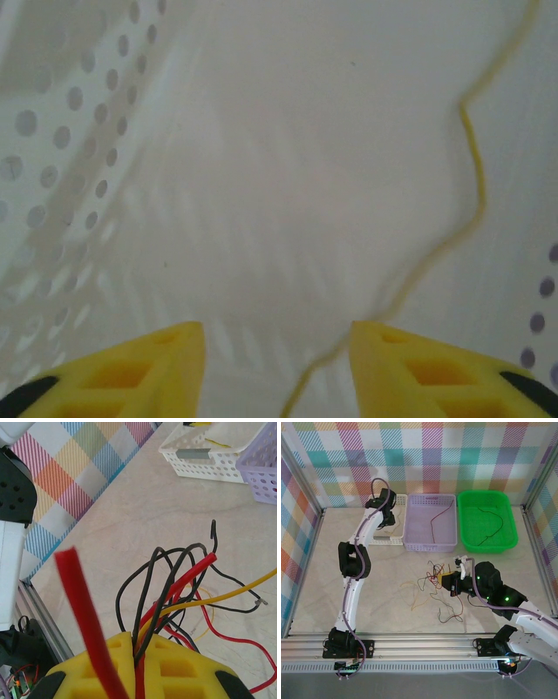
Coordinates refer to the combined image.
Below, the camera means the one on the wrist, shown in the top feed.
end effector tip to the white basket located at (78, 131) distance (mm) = 105
